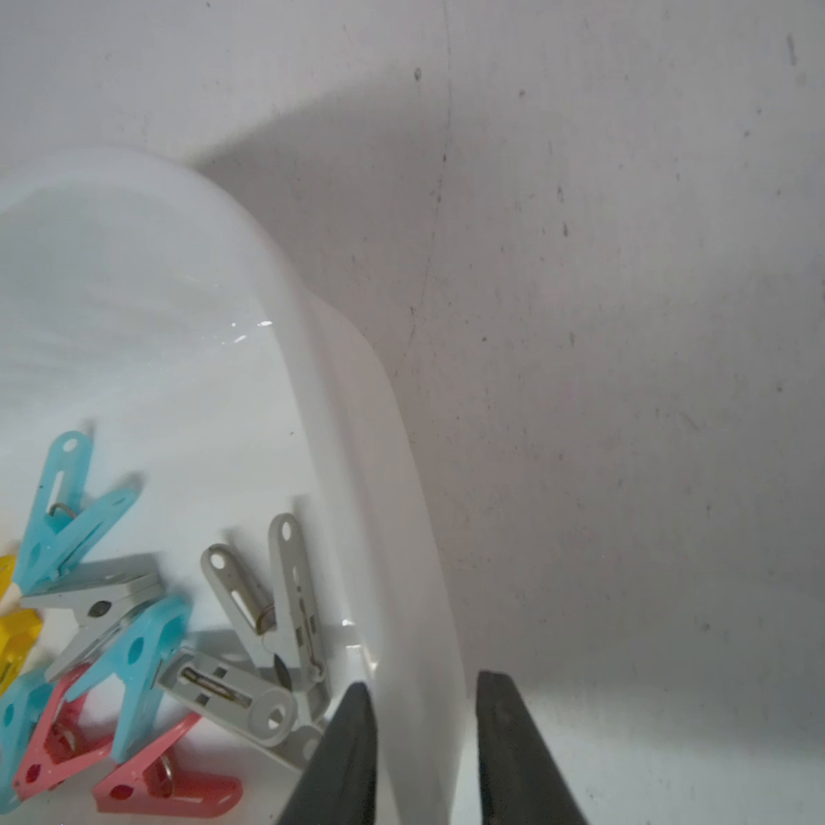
**Question:** Where do I need to move, side to side and up and down, to be pointing at the white storage box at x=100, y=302?
**Answer:** left by 86 mm / up by 59 mm

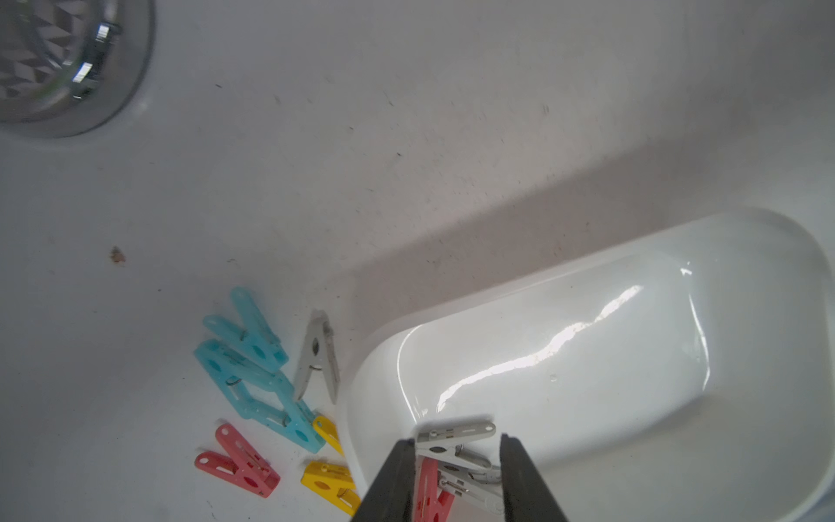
**Question:** Where do I need to move, side to side and up and down, to be pointing at the yellow clothespin at x=328, y=479?
**Answer:** left by 78 mm / down by 134 mm

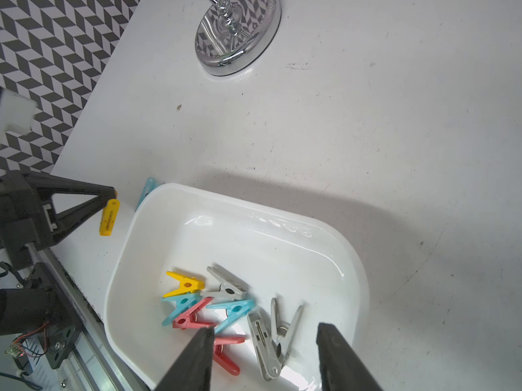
**Question:** Where do I need to move, side to side and up and down, to be pointing at the grey clothespin at x=271, y=344?
**Answer:** right by 19 mm / down by 113 mm

